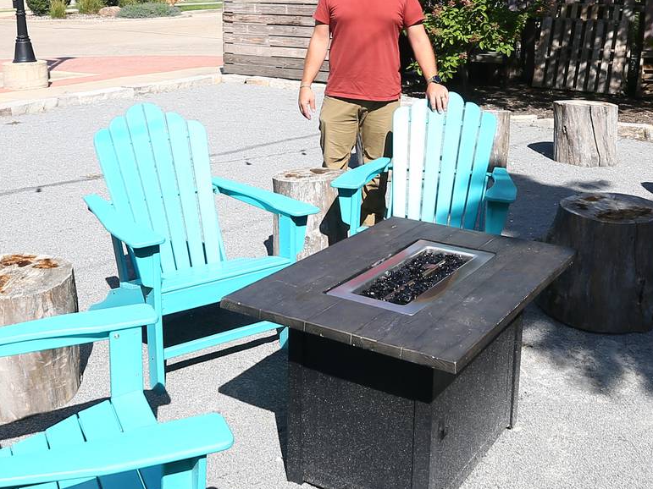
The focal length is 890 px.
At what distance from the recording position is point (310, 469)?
123 inches

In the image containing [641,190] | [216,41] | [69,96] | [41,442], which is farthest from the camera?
[216,41]

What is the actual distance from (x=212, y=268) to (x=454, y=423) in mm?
1495

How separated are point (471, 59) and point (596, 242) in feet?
24.6

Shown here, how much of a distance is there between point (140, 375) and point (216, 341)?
127 centimetres

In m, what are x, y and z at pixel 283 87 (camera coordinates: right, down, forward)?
(-0.57, -2.06, 11.68)

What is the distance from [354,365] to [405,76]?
8401 millimetres

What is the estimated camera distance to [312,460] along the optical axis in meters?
3.10

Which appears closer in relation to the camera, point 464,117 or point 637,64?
point 464,117

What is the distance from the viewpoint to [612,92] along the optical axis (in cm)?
1094

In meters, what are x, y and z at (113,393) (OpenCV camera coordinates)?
(-0.65, 0.45, 2.68)

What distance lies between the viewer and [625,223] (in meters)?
4.28

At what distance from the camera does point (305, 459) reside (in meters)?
3.11

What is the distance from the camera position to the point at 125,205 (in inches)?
162

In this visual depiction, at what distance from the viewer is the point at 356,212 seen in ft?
14.7

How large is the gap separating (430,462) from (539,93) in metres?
8.97

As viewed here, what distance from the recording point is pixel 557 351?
426cm

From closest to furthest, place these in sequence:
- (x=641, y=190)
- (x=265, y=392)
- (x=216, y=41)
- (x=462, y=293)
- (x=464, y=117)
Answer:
(x=462, y=293), (x=265, y=392), (x=464, y=117), (x=641, y=190), (x=216, y=41)

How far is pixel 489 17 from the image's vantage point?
10.3 meters

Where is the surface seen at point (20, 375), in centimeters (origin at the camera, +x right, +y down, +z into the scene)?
(-123, 53, 350)

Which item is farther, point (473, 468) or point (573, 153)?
point (573, 153)

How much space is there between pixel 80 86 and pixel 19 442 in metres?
10.5

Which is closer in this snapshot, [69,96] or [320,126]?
[320,126]
